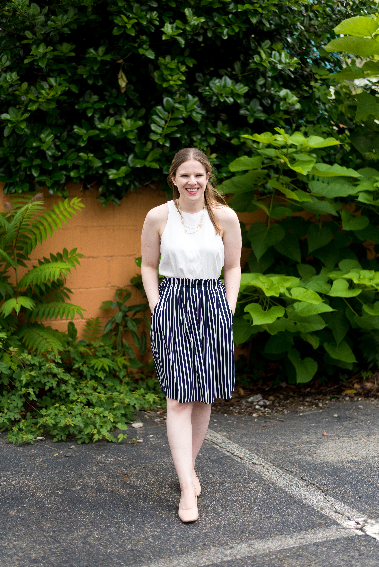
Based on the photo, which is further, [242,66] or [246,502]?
[242,66]

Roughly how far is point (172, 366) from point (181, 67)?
2.55 metres

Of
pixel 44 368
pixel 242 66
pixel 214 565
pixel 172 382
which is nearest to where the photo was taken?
pixel 214 565

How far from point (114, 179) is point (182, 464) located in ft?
7.89

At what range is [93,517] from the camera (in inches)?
106

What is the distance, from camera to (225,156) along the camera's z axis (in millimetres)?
4667

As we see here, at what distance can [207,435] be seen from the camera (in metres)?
3.77

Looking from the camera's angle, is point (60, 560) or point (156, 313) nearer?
point (60, 560)

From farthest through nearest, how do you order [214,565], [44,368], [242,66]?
[242,66], [44,368], [214,565]

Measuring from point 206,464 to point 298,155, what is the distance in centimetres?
218

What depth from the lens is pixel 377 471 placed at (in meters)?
3.21

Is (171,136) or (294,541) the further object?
(171,136)

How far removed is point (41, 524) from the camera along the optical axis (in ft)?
8.53

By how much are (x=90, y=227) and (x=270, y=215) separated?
4.75ft

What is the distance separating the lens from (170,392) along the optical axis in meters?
2.73

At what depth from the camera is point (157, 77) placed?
4.19 meters

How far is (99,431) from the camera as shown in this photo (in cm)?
365

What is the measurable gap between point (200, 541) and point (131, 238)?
2.65 m

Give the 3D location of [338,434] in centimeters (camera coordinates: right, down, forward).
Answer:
(104, 105, 376)

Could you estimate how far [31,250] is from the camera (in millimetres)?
4051

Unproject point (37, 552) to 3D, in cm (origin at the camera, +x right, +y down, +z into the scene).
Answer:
(-67, 118, 238)

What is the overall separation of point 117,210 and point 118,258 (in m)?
0.40

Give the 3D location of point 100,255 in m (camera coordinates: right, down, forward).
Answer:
(-0.73, -0.23, 4.45)
